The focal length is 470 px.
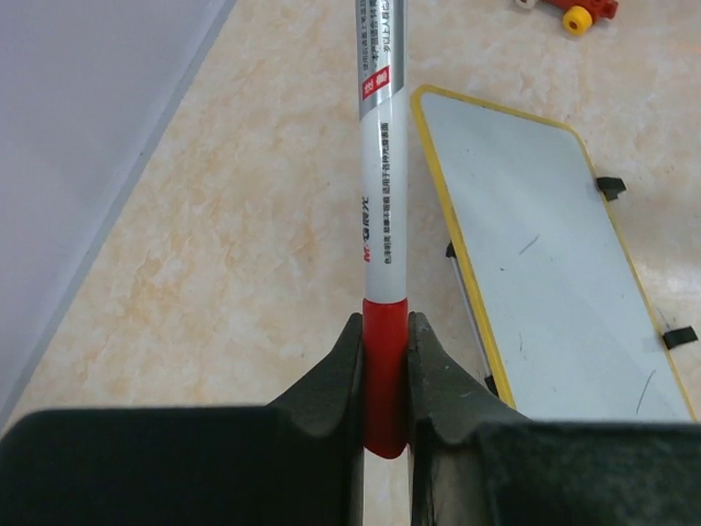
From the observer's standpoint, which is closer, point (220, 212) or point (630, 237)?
point (630, 237)

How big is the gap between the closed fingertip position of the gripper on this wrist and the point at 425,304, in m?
0.32

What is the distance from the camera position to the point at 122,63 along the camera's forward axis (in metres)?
0.57

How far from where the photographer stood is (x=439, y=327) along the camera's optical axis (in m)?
0.46

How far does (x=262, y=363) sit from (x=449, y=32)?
1.378 feet

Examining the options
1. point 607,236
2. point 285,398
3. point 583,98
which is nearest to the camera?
point 285,398

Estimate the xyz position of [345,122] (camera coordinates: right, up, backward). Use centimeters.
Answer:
(-0.5, 16.0, -54.1)

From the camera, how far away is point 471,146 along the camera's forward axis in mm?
325

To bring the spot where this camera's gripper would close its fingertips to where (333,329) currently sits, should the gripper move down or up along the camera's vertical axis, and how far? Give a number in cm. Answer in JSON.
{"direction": "down", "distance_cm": 4.8}

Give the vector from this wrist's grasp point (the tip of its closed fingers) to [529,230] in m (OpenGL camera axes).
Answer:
(0.114, 0.042, -0.176)

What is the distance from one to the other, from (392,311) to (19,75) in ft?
1.78

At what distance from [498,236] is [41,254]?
0.53 metres

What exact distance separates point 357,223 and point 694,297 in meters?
0.33

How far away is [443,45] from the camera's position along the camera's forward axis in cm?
52.7

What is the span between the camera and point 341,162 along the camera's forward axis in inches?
20.90

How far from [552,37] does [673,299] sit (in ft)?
0.98

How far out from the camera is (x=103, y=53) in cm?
55.0

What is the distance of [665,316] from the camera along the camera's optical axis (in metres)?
0.40

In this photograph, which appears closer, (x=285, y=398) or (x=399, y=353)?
(x=285, y=398)

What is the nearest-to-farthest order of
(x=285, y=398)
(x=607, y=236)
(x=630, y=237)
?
(x=285, y=398) < (x=607, y=236) < (x=630, y=237)

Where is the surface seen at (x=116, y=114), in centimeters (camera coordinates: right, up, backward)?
(-28.0, 17.9, -59.0)

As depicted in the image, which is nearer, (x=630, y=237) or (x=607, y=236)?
(x=607, y=236)

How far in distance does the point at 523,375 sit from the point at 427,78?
0.37 metres

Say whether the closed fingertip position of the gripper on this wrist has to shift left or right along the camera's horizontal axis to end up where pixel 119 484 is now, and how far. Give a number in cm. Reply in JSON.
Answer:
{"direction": "left", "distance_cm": 2.7}

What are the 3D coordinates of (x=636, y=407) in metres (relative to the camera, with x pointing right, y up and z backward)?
(0.201, -0.101, -0.315)

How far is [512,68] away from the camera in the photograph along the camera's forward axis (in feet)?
1.62

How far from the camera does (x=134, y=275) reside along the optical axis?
1.908 ft
